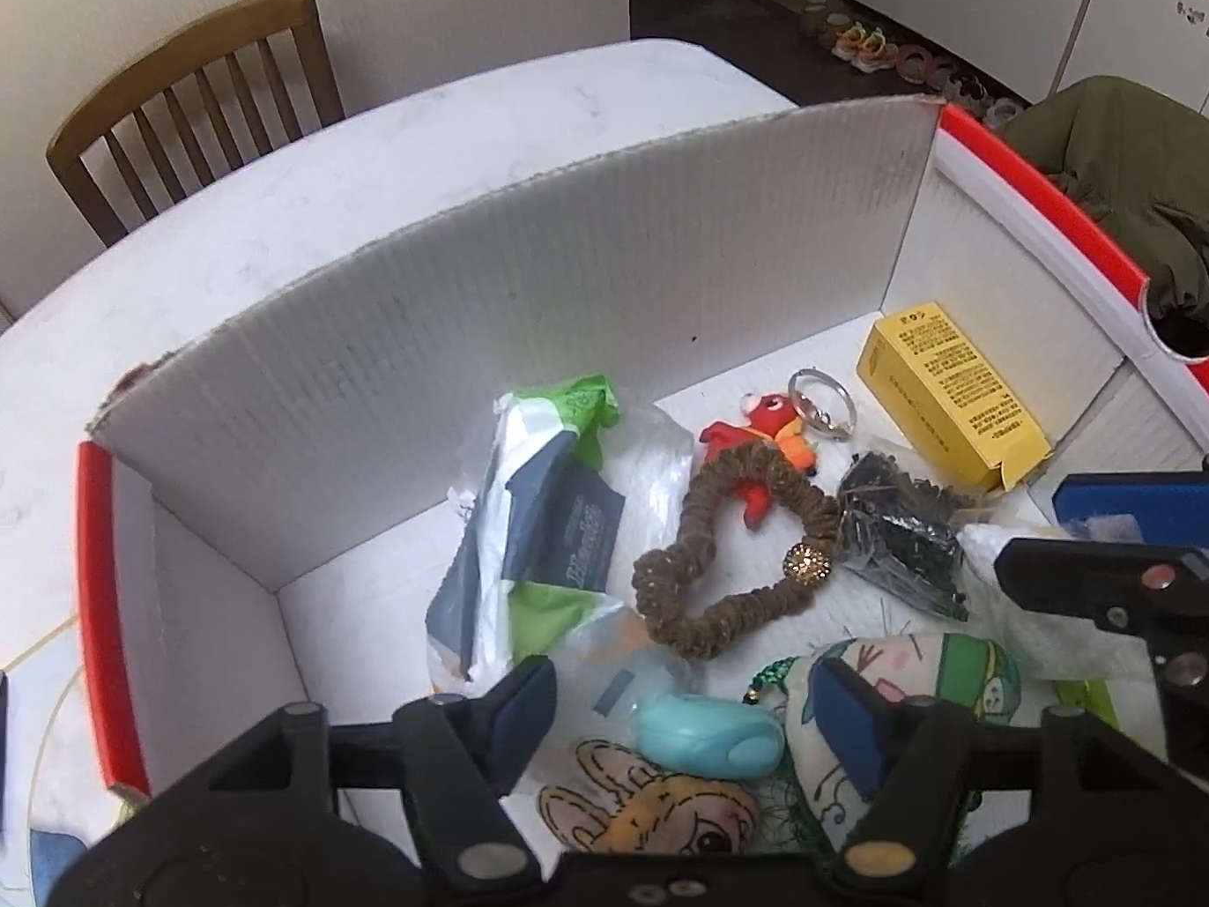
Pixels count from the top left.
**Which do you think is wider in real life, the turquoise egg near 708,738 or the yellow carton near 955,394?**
yellow carton

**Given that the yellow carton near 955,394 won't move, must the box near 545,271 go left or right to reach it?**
right

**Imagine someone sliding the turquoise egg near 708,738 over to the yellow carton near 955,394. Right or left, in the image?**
right

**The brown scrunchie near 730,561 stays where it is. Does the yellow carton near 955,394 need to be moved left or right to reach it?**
left

